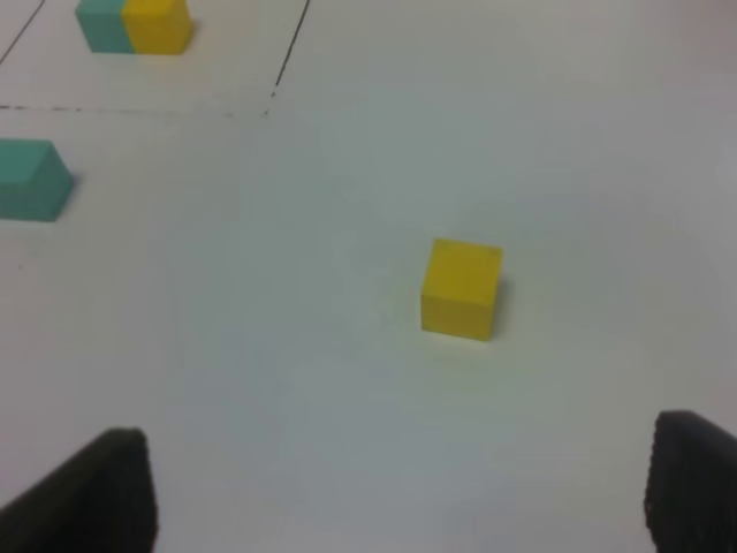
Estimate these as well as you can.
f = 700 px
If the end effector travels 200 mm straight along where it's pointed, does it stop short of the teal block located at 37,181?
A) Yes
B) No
A
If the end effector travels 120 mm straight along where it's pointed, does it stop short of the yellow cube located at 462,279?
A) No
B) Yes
B
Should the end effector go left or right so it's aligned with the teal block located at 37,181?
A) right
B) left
B
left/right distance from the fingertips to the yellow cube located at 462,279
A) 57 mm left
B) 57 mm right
B
